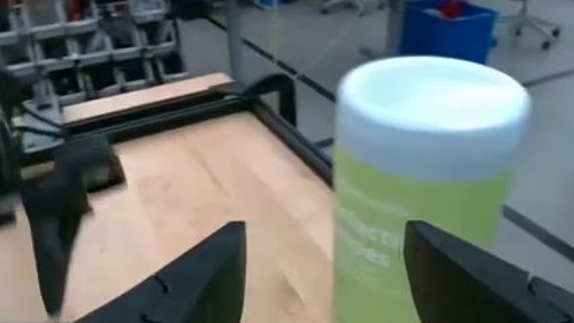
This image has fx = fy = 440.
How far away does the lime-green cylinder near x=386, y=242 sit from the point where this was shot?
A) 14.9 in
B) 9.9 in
B
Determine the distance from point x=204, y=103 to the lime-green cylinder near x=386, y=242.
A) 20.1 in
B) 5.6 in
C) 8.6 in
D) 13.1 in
A
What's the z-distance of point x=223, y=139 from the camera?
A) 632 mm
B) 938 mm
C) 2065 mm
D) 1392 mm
A
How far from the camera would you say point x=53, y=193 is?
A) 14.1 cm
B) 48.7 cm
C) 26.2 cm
C
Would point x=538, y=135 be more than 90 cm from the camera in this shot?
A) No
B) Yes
B
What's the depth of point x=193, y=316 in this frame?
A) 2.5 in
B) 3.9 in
A
